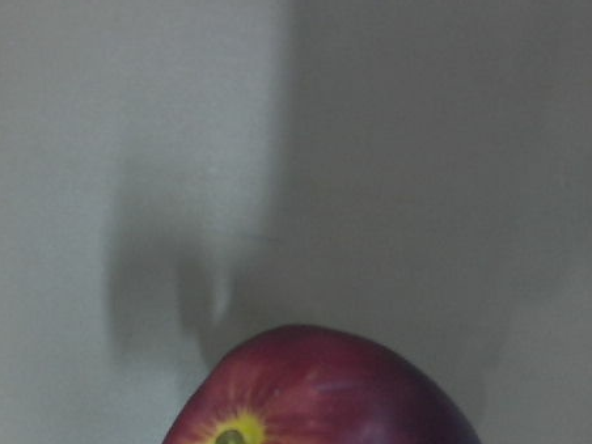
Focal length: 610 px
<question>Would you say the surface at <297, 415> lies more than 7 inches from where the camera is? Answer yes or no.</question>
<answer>no</answer>
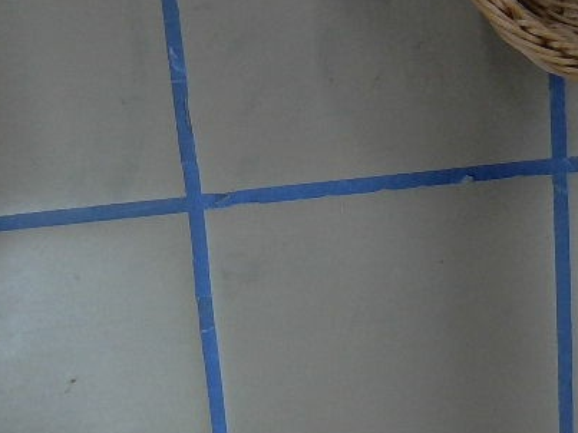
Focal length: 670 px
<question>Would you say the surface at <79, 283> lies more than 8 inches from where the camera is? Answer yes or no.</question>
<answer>yes</answer>
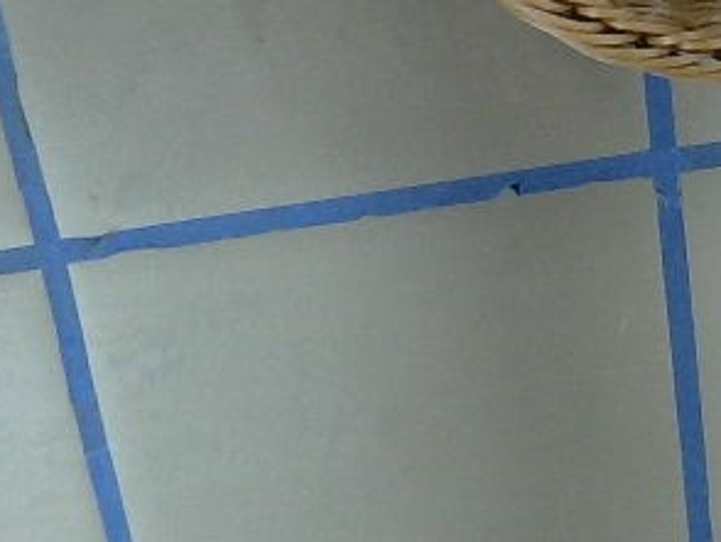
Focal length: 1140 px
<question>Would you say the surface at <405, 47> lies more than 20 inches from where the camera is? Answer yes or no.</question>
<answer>no</answer>
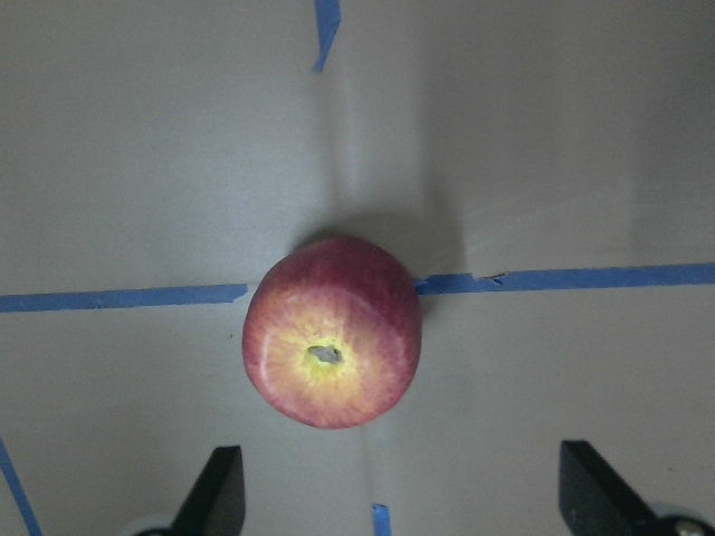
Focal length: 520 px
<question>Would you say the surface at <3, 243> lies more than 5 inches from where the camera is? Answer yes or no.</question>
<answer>yes</answer>
